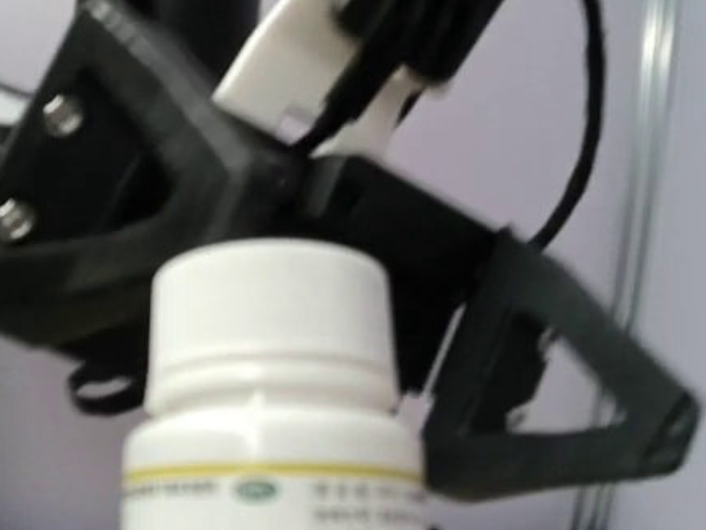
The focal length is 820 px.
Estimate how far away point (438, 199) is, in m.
0.20
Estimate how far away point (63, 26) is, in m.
0.77
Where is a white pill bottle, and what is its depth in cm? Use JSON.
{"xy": [272, 440], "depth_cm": 7.4}
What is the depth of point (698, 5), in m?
0.86
